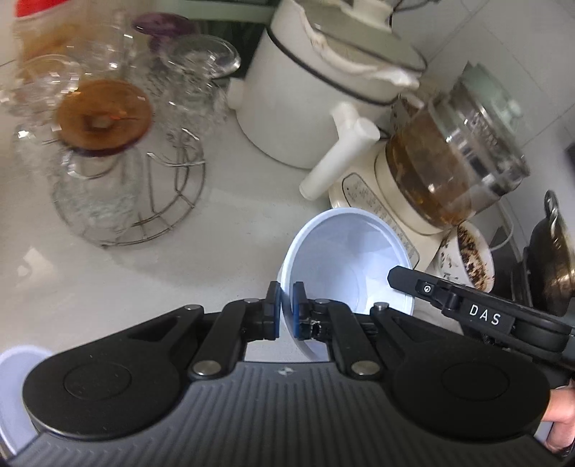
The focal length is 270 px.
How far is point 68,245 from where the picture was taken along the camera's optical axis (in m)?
0.183

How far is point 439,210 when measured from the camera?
291 mm

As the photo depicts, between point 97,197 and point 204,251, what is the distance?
4.56 inches

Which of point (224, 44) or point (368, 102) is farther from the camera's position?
point (368, 102)

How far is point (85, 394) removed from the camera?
1.54 inches

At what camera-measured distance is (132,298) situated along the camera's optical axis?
7.66 inches

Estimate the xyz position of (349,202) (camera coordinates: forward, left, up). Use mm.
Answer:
(299, -71, 27)

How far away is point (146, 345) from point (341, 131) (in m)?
0.223

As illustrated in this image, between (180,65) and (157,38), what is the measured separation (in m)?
0.043

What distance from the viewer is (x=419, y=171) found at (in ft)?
0.927

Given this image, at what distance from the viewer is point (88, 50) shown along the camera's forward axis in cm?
12.5

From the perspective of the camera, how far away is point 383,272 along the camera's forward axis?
0.658ft

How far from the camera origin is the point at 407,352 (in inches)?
2.46

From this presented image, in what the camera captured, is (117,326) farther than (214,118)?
No

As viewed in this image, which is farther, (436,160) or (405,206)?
(405,206)

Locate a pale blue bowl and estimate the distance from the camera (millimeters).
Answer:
(345, 259), 206 millimeters

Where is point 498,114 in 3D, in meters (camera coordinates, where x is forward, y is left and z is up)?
(0.215, -0.240, 0.126)

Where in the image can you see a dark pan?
(553, 255)

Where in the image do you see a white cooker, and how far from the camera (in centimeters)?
(316, 97), 23.1 centimeters

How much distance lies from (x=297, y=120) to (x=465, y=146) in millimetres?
181
